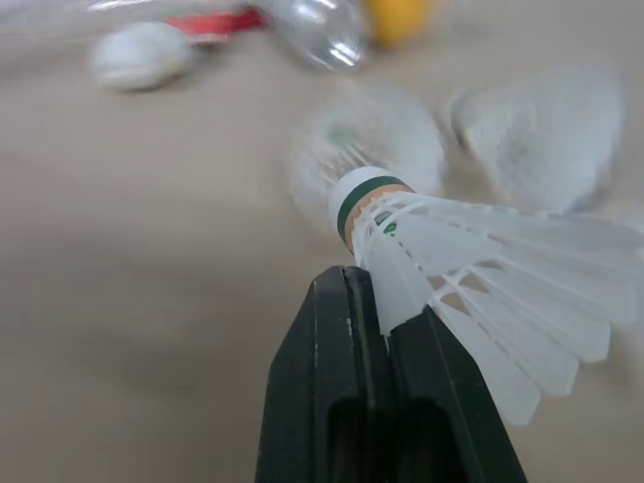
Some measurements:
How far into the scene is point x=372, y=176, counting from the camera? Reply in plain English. From the lens, point x=372, y=176 is about 12.9 cm away.
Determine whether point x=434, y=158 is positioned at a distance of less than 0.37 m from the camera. yes
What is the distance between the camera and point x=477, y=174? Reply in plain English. Point x=477, y=174 appears at a camera distance of 18.3 cm.
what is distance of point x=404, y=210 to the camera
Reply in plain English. From the lens, point x=404, y=210 is about 11.0 cm away.
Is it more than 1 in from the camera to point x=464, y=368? yes
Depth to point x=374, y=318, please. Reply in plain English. Point x=374, y=318 sits 6.8 cm from the camera.
